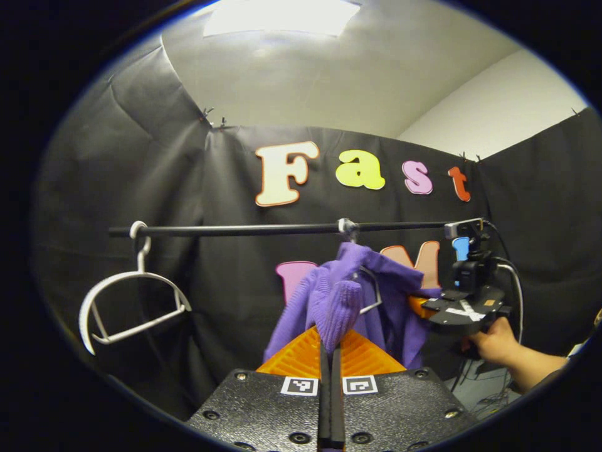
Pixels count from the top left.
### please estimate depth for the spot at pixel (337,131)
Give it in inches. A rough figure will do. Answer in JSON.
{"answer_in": 35}

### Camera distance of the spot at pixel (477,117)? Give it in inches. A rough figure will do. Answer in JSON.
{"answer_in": 36}

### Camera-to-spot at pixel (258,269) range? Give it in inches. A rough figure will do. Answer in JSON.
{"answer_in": 26}

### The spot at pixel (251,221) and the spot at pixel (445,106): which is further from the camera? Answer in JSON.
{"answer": "spot at pixel (445,106)"}

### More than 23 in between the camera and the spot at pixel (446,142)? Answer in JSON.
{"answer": true}

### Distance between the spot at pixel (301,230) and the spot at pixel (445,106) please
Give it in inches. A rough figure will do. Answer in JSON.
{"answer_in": 83}

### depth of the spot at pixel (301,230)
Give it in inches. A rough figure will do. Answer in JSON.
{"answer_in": 13}

